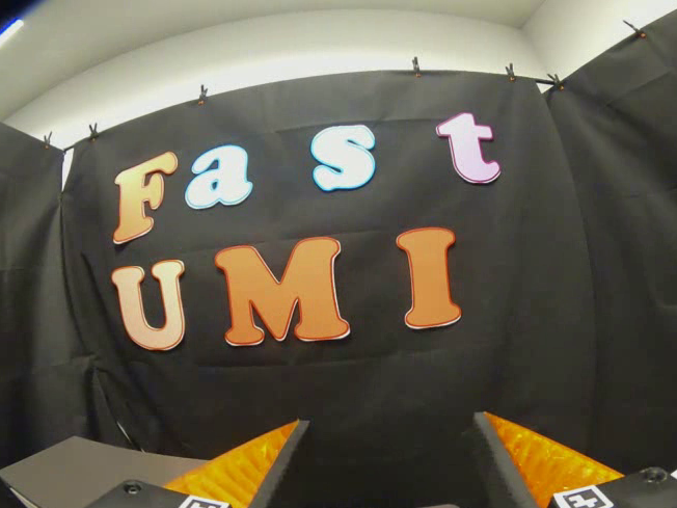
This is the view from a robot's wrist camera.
From where the picture was taken, the spot at pixel [144, 193] is about 43.3in away.
The spot at pixel [461, 134] has a depth from the camera of 39.3in.
In this image, the depth of the spot at pixel [459, 131] is roughly 39.4in.
The spot at pixel [199, 372] sits 38.5in from the camera.
